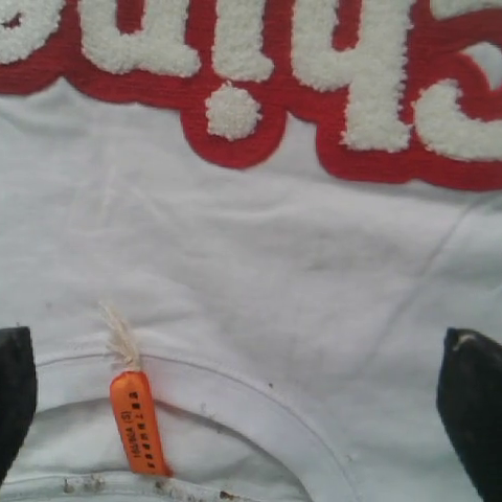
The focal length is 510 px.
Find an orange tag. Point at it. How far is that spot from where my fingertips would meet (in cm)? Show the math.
Where the fingertips would meet: pixel (242, 365), depth ≈ 12.0 cm
Orange tag: pixel (138, 424), depth ≈ 19.2 cm
Forward = object depth − fingertip depth = 19.2 − 12.0 = 7.2 cm
Right of the fingertips ≈ -3.8 cm
Down from the fingertips ≈ 4.1 cm
Straight-line distance = √(forward² + right² + down²) = √(7.2² + (-3.8)² + 4.1²) = 9.1 cm
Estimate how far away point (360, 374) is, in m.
0.198
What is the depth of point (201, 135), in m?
0.189
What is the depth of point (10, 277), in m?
0.203
